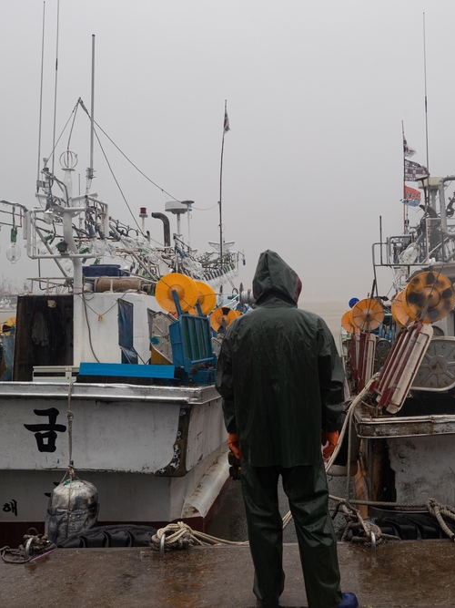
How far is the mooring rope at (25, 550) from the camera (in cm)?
352.7
